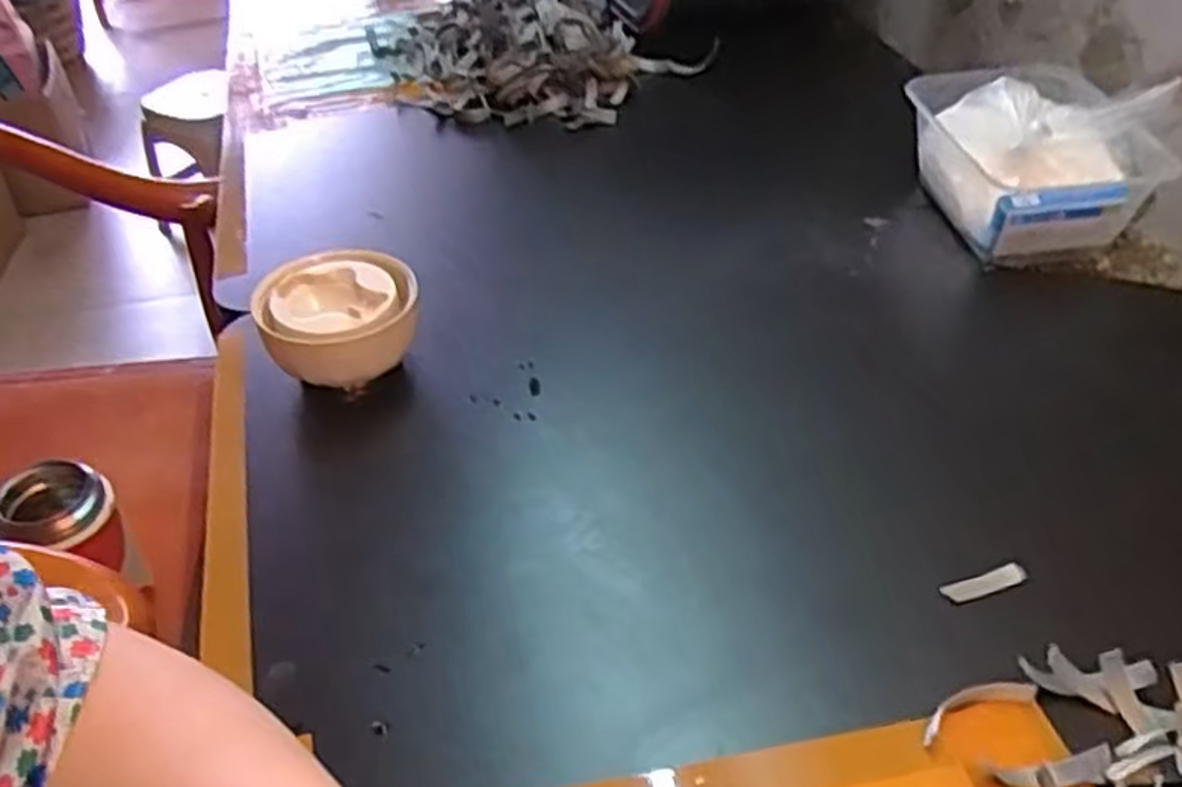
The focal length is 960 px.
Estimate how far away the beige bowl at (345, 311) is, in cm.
55.8
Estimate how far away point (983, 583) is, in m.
0.42
